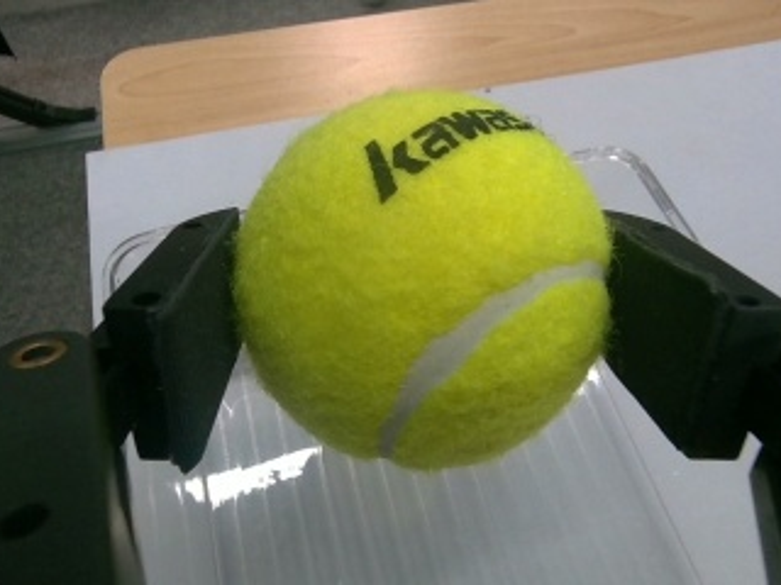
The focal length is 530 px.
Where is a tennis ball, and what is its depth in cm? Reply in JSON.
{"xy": [423, 237], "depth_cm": 6.2}
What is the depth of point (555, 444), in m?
0.19
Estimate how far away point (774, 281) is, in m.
0.23
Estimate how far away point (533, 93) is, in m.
0.28
